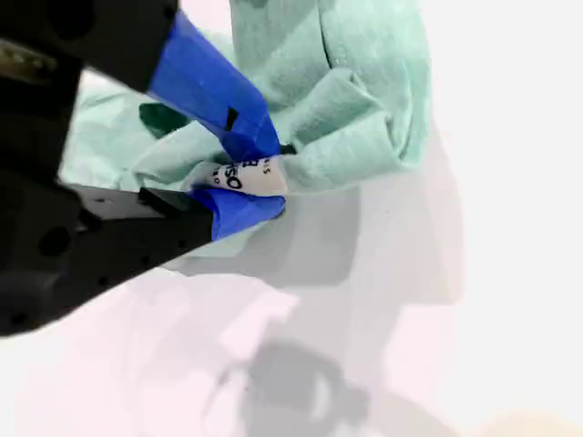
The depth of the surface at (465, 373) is 13.6cm.
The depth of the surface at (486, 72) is 15.1cm.
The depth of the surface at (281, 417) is 17.1cm.
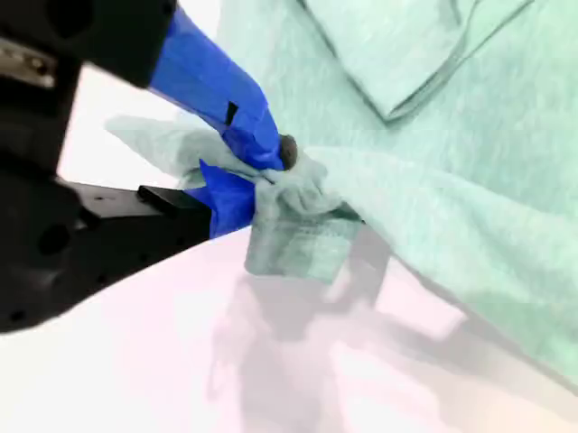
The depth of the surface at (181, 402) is 16.7cm.
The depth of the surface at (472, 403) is 10.8cm.
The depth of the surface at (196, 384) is 16.2cm.
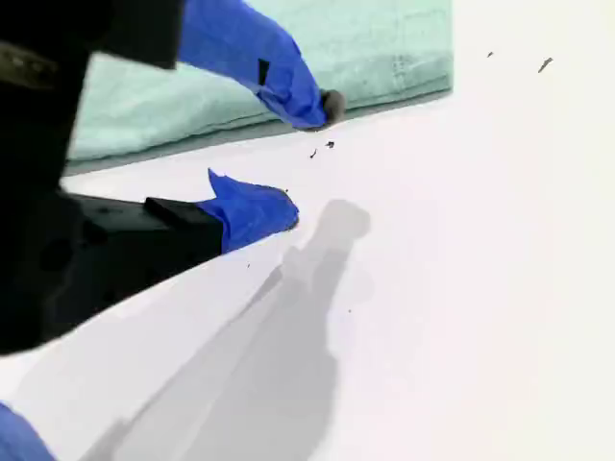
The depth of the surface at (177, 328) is 15.8cm.
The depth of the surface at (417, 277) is 13.2cm.
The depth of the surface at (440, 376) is 11.3cm.
